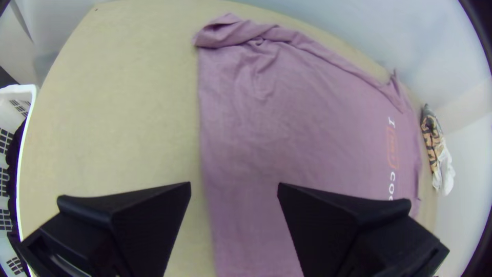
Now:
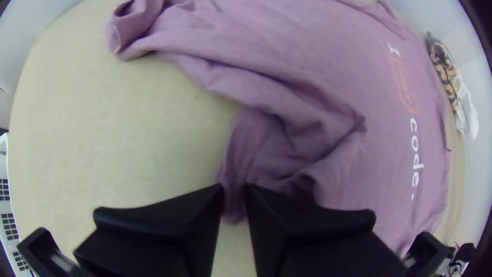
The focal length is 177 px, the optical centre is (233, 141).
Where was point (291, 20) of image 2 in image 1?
[333, 93]
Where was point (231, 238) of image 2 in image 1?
[282, 225]
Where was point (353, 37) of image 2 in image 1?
[366, 110]
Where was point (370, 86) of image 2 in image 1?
[369, 146]
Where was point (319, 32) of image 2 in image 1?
[347, 104]
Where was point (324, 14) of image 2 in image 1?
[352, 91]
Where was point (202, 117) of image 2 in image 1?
[280, 146]
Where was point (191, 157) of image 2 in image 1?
[271, 169]
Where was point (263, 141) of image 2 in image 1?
[311, 168]
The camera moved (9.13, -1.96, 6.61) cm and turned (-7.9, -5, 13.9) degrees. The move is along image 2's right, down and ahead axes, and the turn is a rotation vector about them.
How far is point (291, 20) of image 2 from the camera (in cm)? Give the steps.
Match in image 1: (333, 93)
Lens distortion: too large to triangulate
Depth ≈ 14.7 cm
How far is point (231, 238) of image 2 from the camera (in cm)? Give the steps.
Match in image 1: (282, 225)
Lens distortion: too large to triangulate
Depth ≈ 11.7 cm
